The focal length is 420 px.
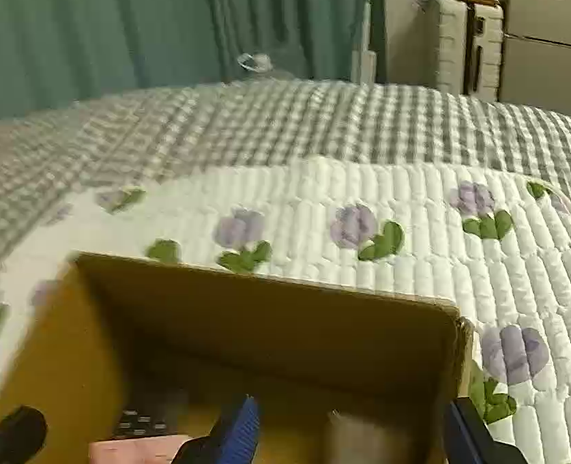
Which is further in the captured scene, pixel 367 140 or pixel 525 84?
pixel 525 84

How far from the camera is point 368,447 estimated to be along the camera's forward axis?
20.2 centimetres

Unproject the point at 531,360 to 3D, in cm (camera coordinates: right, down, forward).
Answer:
(14.8, 7.5, 21.4)

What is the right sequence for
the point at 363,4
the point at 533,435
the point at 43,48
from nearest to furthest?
1. the point at 533,435
2. the point at 43,48
3. the point at 363,4

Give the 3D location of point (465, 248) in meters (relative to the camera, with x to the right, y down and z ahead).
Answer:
(0.141, 0.011, 0.311)

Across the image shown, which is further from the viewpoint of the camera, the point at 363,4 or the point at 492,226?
the point at 363,4

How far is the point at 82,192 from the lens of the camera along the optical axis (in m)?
0.47

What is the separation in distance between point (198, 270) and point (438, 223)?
21.9 cm

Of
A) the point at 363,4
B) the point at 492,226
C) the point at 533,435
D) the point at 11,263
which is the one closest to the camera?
the point at 533,435

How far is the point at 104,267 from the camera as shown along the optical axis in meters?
0.23

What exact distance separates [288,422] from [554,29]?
1894mm

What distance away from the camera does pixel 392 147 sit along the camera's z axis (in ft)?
1.38

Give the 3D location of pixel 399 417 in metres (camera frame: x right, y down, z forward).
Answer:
(0.066, 0.109, 0.225)

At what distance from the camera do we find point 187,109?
0.56 metres

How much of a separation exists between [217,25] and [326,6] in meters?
0.59

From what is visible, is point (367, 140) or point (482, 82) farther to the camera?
point (482, 82)

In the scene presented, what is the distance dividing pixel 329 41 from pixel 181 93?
1.77 m

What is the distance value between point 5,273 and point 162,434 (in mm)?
260

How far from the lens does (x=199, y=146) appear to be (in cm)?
48.9

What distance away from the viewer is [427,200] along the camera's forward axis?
0.36 meters

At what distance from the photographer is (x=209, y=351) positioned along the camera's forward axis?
0.27 m

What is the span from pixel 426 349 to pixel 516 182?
0.852 feet

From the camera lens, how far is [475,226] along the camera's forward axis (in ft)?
1.07
